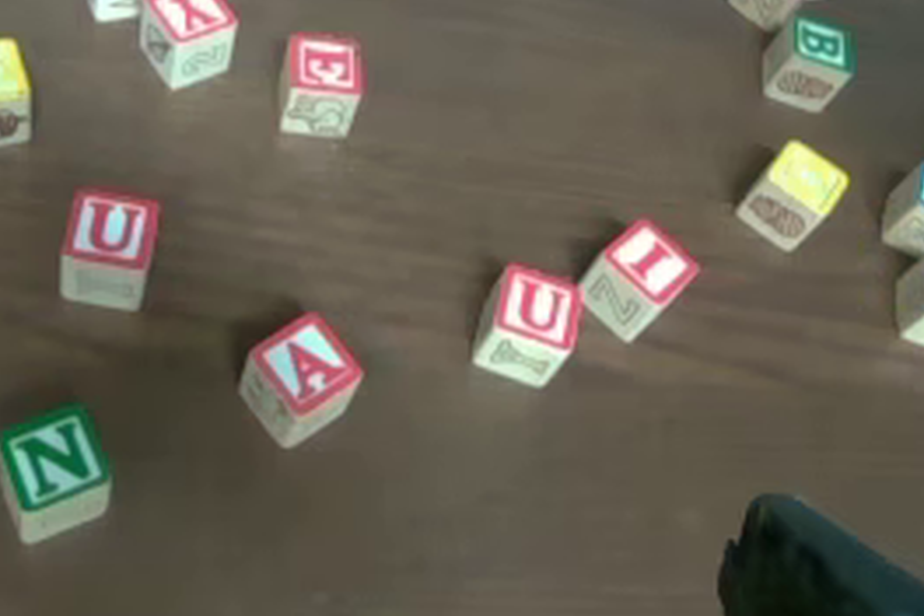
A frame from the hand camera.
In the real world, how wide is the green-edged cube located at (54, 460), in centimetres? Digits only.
3.2
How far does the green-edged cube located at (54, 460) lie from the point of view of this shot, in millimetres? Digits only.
359
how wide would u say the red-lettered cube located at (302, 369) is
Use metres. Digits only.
0.039
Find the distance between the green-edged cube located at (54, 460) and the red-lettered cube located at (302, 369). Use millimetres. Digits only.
88
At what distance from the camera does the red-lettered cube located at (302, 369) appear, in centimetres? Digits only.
39.3
